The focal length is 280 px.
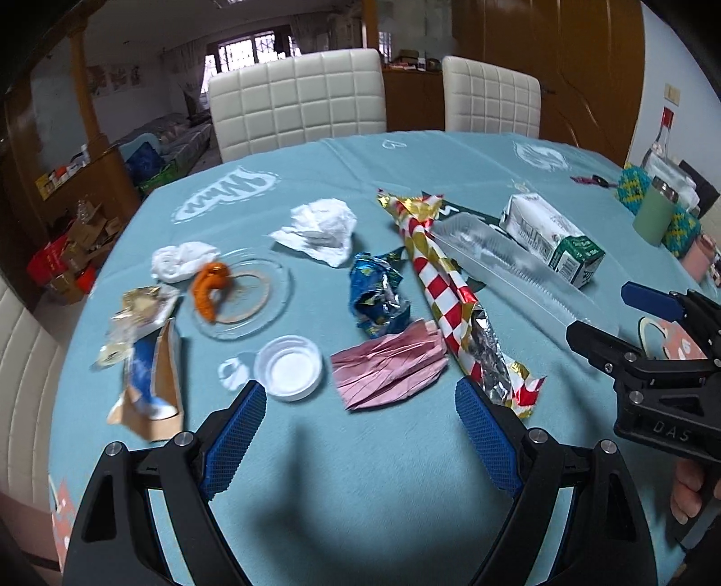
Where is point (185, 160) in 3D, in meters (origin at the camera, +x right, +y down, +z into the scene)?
(-2.064, -1.723, 2.448)

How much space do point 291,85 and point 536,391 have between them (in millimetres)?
668

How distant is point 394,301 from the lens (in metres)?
0.17

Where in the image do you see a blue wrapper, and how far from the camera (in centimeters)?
(379, 293), 15.4 centimeters

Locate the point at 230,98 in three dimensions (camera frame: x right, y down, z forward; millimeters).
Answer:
(-281, -448, 423)

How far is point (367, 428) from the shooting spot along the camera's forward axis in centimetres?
13.9

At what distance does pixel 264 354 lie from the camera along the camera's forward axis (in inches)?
6.46

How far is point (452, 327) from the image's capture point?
0.15 m

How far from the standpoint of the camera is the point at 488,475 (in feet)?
0.38

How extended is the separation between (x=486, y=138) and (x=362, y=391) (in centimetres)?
60.2

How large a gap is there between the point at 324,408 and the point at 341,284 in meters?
0.10

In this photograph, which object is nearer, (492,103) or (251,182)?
(251,182)

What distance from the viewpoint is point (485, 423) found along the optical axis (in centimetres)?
8.4

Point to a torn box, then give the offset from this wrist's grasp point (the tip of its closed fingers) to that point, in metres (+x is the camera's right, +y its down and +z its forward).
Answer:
(153, 379), offset (-0.127, 0.010, 0.000)

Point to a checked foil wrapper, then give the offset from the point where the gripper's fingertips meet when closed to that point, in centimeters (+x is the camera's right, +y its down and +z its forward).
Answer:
(444, 289), offset (5.1, -4.5, 3.3)

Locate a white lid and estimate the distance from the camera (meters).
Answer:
[289,368], 0.163 meters

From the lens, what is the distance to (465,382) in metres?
0.11

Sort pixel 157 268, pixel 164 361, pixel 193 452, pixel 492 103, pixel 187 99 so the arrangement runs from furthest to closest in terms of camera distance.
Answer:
pixel 187 99, pixel 492 103, pixel 157 268, pixel 164 361, pixel 193 452

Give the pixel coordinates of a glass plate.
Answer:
(266,293)

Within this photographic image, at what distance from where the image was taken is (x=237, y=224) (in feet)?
0.91

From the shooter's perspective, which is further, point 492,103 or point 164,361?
point 492,103

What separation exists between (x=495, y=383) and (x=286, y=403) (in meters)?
0.12
